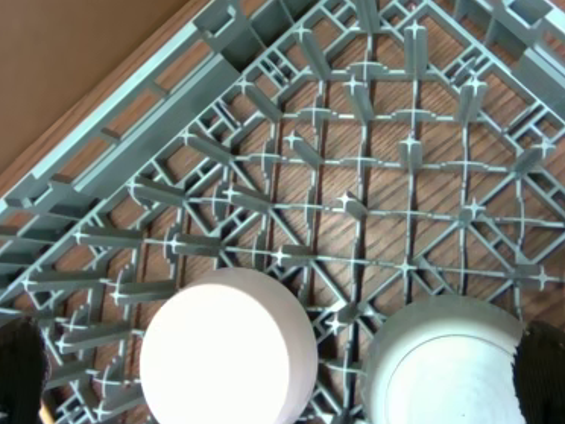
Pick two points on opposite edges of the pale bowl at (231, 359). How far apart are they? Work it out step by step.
Physical size ≈ 11.4 cm
Opposite edges: (140, 354), (316, 354)
Size in the image = 316 − 140 = 176 px
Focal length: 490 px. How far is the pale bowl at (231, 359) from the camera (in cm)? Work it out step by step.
Depth = focal length × physical size / size in the image = 490 × 11.4 / 176 = 31.7 cm
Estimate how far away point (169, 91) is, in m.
0.384
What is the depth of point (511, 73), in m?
0.360
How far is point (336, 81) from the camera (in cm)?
40.8
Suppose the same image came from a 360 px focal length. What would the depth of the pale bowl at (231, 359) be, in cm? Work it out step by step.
Depth = focal length × physical size / size in the image = 360 × 11.4 / 176 = 23.3 cm
